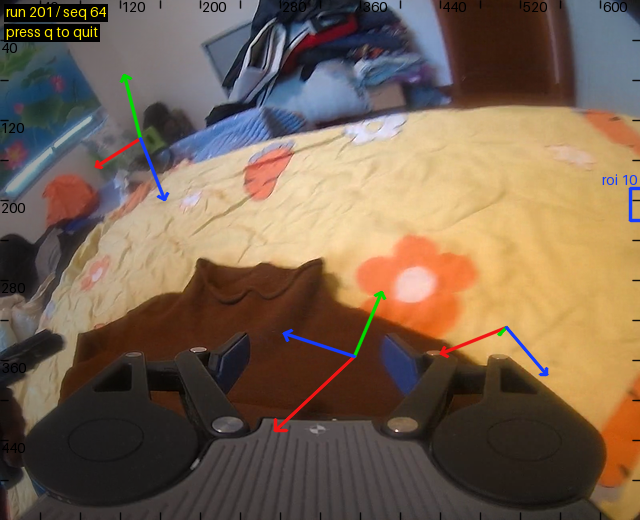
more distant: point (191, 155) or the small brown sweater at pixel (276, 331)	Point (191, 155).
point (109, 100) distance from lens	187.5 centimeters.
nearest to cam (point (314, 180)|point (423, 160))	Point (423, 160).
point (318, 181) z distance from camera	37.5 centimeters.
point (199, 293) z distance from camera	29.5 centimeters.
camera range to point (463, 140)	32.6 centimeters.
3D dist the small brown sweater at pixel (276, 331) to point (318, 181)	22.0 centimeters.
